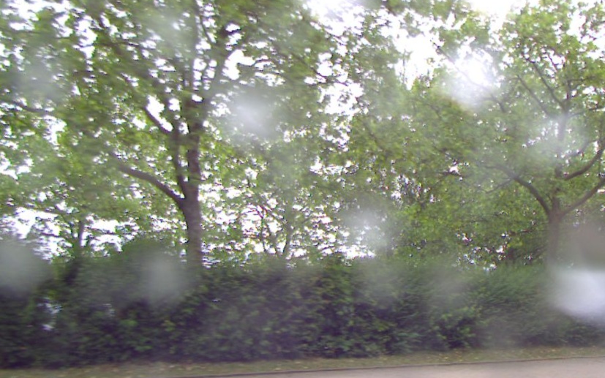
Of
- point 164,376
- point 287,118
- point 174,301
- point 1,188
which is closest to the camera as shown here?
point 287,118

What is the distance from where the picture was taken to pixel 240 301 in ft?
46.2

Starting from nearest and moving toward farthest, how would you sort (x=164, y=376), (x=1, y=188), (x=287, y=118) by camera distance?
(x=287, y=118) → (x=164, y=376) → (x=1, y=188)

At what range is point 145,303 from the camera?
43.9 feet

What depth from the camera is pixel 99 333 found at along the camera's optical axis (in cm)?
1293

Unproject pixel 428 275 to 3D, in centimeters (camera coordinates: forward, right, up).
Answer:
(1660, 291, -192)

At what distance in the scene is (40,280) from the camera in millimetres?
12825

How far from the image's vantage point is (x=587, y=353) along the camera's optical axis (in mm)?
16664

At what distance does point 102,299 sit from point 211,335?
215 cm

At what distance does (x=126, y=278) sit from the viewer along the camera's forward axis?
43.4 feet

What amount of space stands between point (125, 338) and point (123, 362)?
0.43 m

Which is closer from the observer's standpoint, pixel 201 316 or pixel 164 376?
pixel 164 376

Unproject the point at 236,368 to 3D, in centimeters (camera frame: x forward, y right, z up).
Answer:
(1256, -117, -306)

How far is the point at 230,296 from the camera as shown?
13903mm

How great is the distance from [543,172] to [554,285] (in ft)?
9.13

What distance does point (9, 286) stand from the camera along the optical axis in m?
12.4

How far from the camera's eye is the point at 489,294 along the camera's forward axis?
55.9ft

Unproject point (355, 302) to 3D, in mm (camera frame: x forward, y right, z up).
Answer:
(15506, 1160, -2364)

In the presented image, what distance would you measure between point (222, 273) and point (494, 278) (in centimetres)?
704

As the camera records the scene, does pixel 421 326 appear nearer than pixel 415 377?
No

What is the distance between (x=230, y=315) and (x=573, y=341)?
987 cm

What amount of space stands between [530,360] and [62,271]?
9701 millimetres

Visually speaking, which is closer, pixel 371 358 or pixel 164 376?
pixel 164 376
